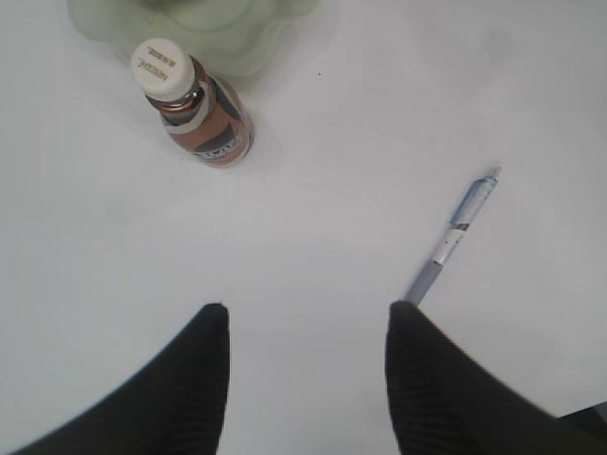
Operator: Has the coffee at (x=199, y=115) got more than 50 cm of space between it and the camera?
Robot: Nope.
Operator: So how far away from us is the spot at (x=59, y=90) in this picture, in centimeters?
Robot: 43.9
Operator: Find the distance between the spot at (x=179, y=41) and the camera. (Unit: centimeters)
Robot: 43.4
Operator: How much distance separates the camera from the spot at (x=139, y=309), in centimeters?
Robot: 42.5
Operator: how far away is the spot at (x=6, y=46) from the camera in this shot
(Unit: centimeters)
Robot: 44.4
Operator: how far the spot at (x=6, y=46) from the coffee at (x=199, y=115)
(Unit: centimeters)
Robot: 26.2
